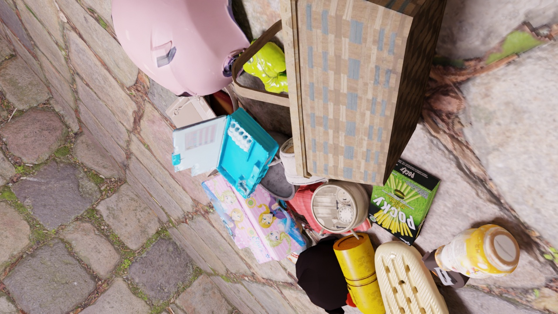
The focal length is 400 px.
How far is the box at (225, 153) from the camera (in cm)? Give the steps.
Edge pixels: (173, 130), (268, 167)
True size ≈ 18.1 cm
Apparent size = sqrt((268 - 173)^2 + (167 - 130)^2) = 102 px
Depth = focal length * true size / apparent size = 400 * 18.1 / 102 = 71.0 cm
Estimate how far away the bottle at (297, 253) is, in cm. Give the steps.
Edge pixels: (302, 225), (292, 263)
True size ≈ 9.6 cm
Apparent size = sqrt((302 - 292)^2 + (263 - 225)^2) = 39 px
Depth = focal length * true size / apparent size = 400 * 9.6 / 39 = 98.5 cm
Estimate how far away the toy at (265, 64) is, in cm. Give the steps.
Edge pixels: (250, 58), (286, 93)
True size ≈ 7.7 cm
Apparent size = sqrt((286 - 250)^2 + (93 - 58)^2) = 50 px
Depth = focal length * true size / apparent size = 400 * 7.7 / 50 = 61.6 cm
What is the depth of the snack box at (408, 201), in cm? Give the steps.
Edge pixels: (419, 167), (386, 230)
True size ≈ 10.5 cm
Apparent size = sqrt((419 - 386)^2 + (230 - 167)^2) = 71 px
Depth = focal length * true size / apparent size = 400 * 10.5 / 71 = 59.2 cm
